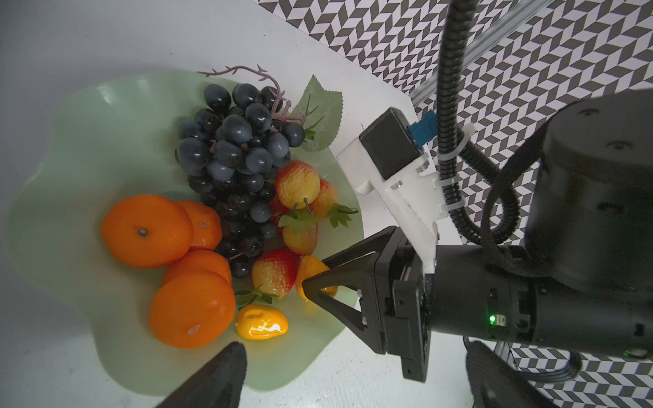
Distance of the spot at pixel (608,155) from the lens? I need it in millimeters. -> 71 millimeters
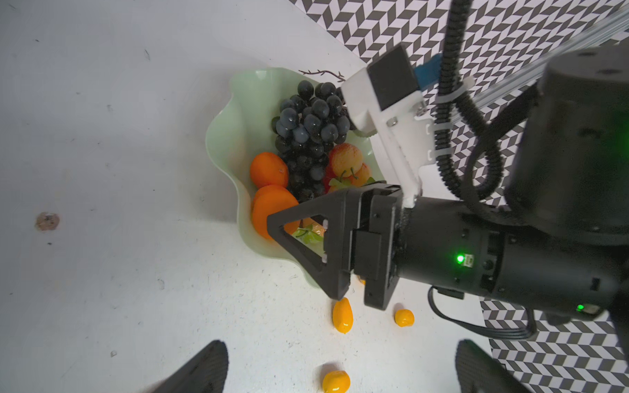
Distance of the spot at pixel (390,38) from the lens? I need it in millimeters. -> 509 millimeters
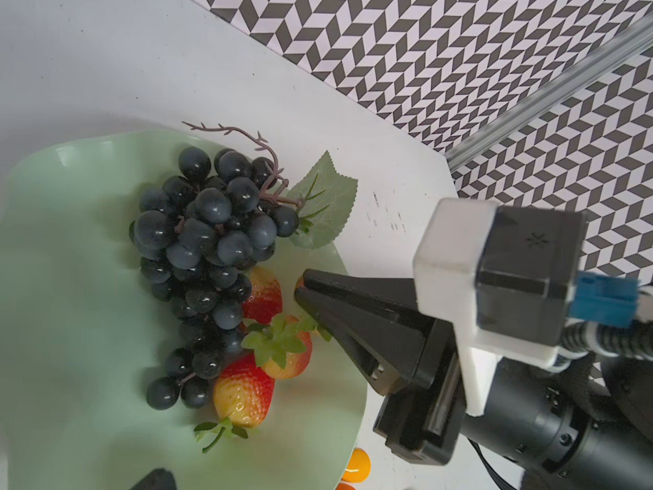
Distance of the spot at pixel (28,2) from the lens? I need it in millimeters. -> 246 millimeters
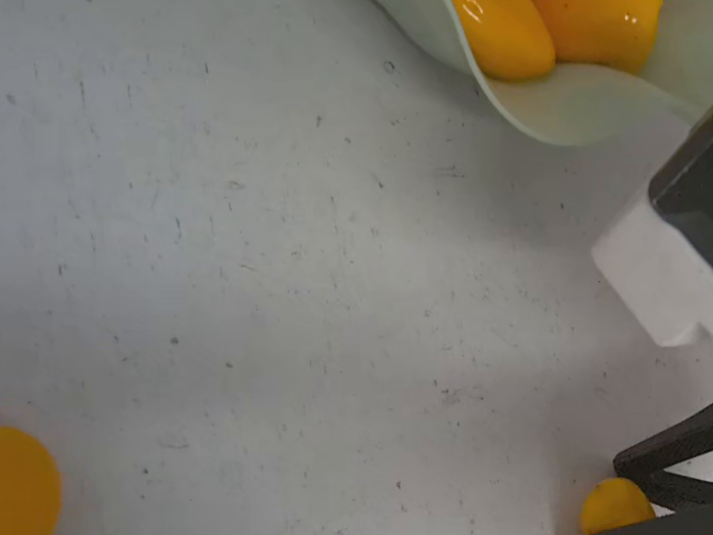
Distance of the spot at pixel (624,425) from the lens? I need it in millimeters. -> 219 millimeters
